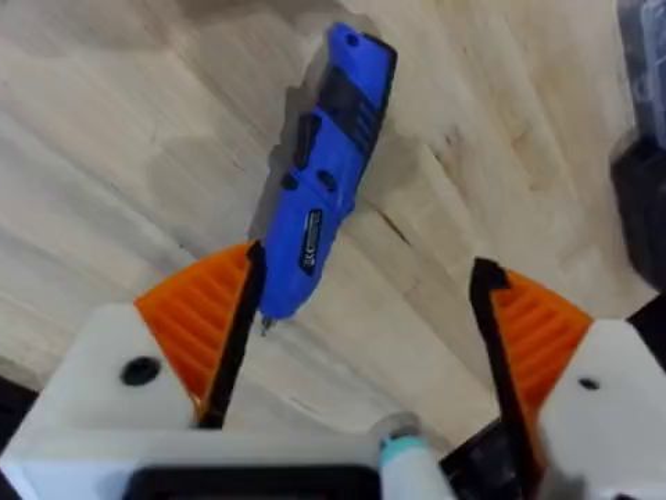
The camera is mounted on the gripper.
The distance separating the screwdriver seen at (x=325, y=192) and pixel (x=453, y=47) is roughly 13.4 centimeters.
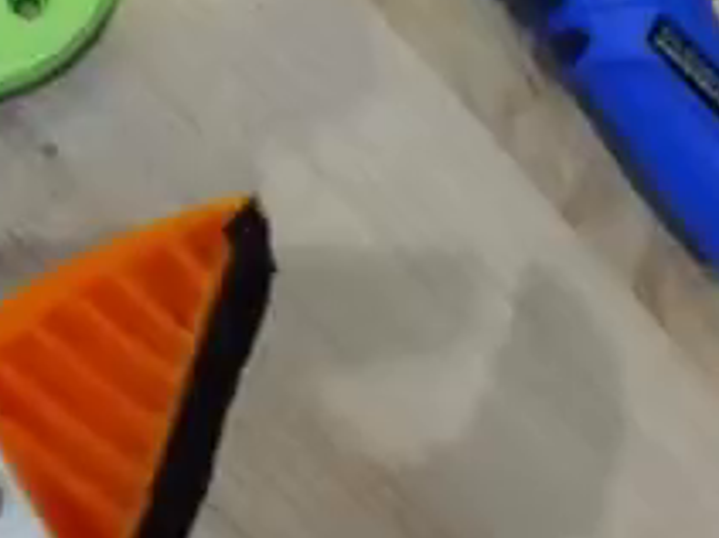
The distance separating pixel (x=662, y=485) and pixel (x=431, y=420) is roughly 8.2 centimeters.
